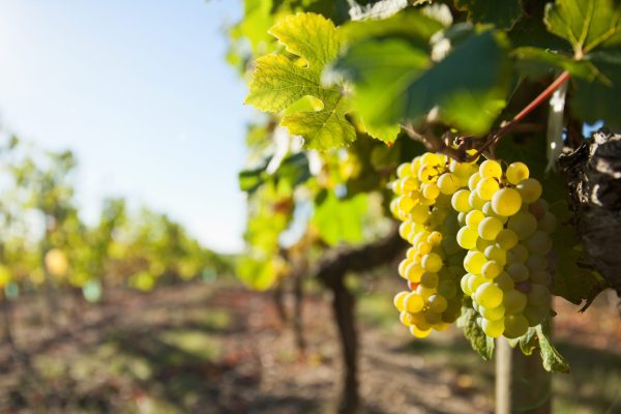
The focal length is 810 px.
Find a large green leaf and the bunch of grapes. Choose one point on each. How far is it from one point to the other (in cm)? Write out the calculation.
Large green leaf: pixel (429, 81), depth: about 50.8 cm
Bunch of grapes: pixel (473, 244), depth: about 67.3 cm
Gap across the image: about 12.7 cm
Depth gap = 67.3 - 50.8 = 16.5 cm
Distance = sqrt(gap across the image^2 + depth gap^2) = sqrt(12.7^2 + 16.5^2) = 20.8 cm
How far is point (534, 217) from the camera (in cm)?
64.6
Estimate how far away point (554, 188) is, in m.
0.750
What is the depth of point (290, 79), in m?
0.711
